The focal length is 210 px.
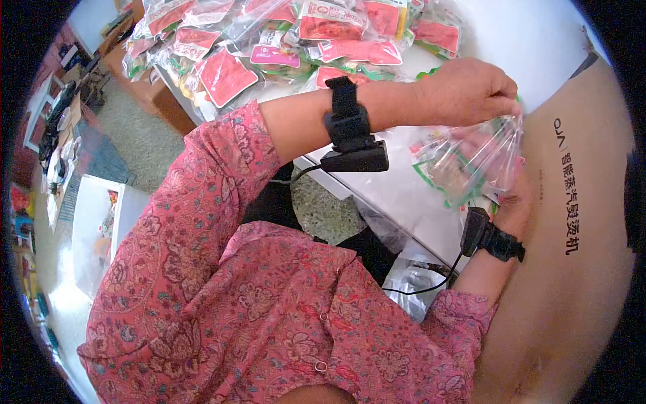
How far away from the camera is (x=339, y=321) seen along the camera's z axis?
229 millimetres

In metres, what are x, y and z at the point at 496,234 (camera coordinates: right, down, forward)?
(0.234, 0.045, 0.210)

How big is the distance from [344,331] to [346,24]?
468 millimetres

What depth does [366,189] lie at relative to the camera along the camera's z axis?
0.295 meters

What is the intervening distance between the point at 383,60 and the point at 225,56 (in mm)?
270

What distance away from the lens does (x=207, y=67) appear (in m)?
0.258

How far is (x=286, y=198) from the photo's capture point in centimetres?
56.0

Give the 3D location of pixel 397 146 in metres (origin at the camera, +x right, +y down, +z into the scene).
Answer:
(0.105, -0.082, 0.284)

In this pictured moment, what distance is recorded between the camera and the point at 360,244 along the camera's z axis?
562 millimetres

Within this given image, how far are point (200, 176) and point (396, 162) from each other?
0.246 metres

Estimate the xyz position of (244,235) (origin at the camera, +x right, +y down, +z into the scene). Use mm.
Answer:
(-167, 69, 397)

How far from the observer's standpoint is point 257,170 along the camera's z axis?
186 mm

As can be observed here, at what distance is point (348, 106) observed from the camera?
15.7 centimetres

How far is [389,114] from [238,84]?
25.2 cm

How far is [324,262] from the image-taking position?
0.968 feet

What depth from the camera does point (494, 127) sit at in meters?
0.159
